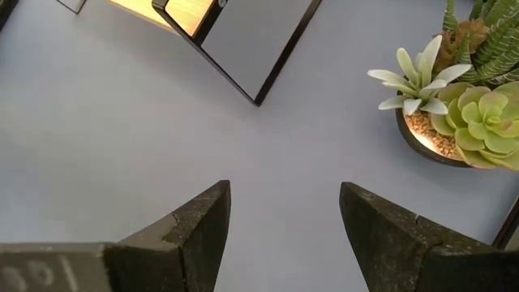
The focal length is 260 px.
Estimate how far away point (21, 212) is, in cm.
42.6
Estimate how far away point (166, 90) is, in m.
0.384
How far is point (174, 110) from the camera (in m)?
0.373
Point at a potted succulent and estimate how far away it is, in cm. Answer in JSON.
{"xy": [455, 102], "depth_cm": 20.1}
